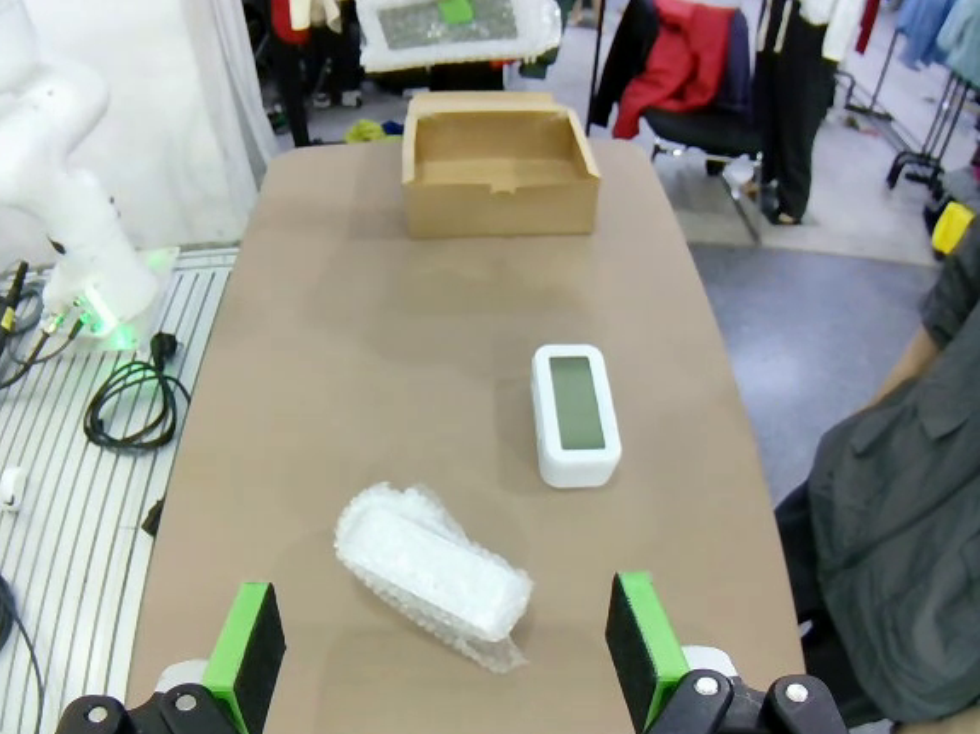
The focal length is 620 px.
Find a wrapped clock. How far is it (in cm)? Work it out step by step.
Position in the image: (432, 576)
Opposite edges: (350, 503), (512, 629)
Size in the image = sqrt((512 - 350)^2 + (629 - 503)^2) = 205 px
Actual size: about 15.6 cm
Depth = focal length * actual size / size in the image = 620 * 15.6 / 205 = 47.2 cm
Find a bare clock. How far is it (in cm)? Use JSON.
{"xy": [575, 416], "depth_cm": 55.8}
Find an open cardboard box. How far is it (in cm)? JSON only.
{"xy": [500, 166], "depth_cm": 87.0}
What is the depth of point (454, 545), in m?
0.453
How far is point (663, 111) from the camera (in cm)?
193.9
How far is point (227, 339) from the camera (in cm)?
69.8
